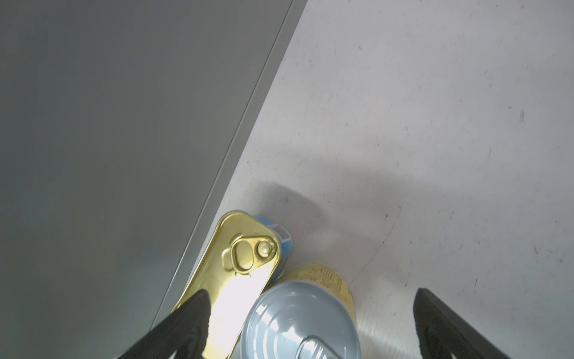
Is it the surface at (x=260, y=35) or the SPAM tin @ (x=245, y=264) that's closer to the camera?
the SPAM tin @ (x=245, y=264)
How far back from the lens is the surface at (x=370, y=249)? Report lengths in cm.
18.0 centimetres
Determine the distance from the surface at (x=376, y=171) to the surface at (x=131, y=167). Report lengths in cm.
18.0 centimetres
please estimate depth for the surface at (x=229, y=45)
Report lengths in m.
0.151 metres
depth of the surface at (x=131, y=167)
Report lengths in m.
0.116 metres
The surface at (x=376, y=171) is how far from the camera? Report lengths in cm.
18.6 centimetres
